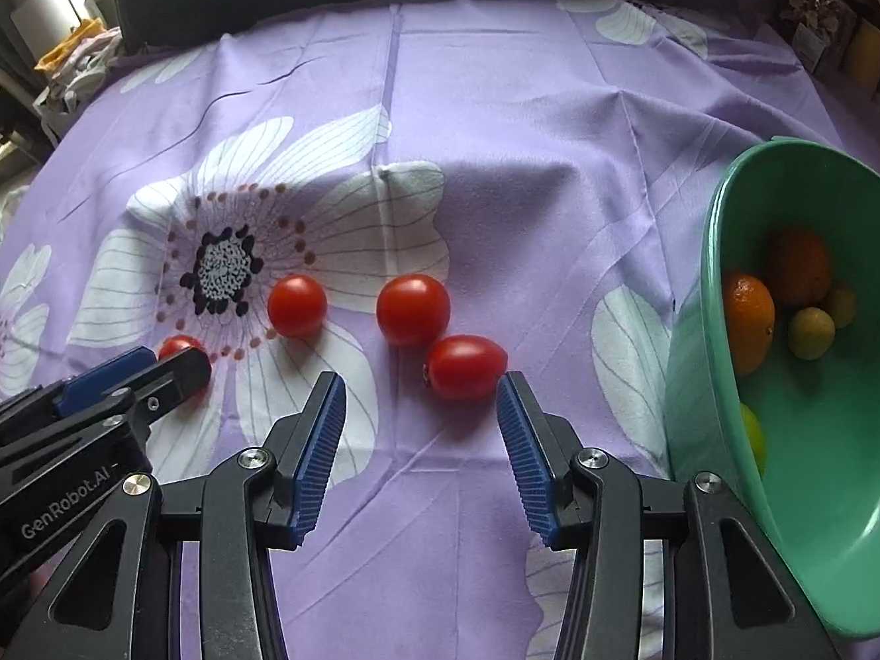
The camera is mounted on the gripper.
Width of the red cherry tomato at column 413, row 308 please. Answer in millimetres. roughly 30 mm
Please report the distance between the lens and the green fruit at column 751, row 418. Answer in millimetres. Maybe 107 mm.
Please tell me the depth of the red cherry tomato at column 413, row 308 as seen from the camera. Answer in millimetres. The red cherry tomato at column 413, row 308 sits about 162 mm away.
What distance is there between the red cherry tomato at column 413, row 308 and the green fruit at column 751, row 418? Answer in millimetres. Roughly 142 mm.
